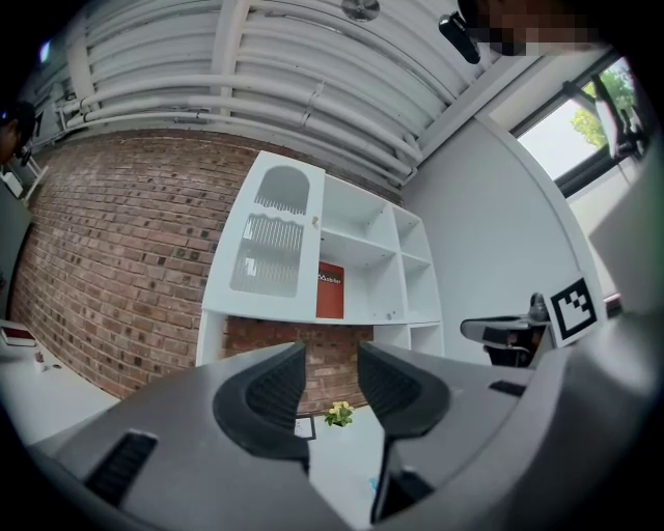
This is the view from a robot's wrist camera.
Between the surface at (371,151) and the surface at (348,196), the one more in the foreground is the surface at (348,196).
Of the surface at (453,316) and the surface at (346,361), the one with the larger depth is the surface at (453,316).
From where the picture was taken, the surface at (313,353) is about 27.3 inches away.
